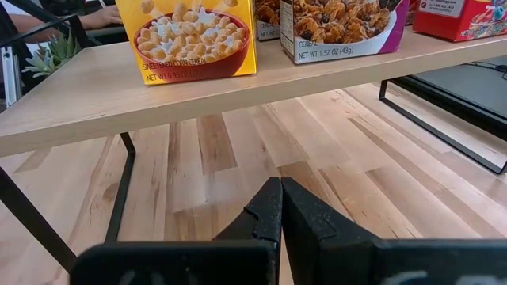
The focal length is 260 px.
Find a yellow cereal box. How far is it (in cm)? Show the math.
Position in the image: (191, 35)
Opposite edges: (130, 42), (253, 33)
Size in pixels = √((253 − 130)² + (42 − 33)²) = 123 px
Real size ≈ 7.2 cm
Depth = focal length × real size ÷ size in pixels = 260 × 7.2 ÷ 123 = 15.2 cm
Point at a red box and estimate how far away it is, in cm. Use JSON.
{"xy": [456, 20], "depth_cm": 17.1}
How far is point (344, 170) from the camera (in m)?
0.297
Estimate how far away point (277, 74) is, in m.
0.159
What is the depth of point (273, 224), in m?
0.066
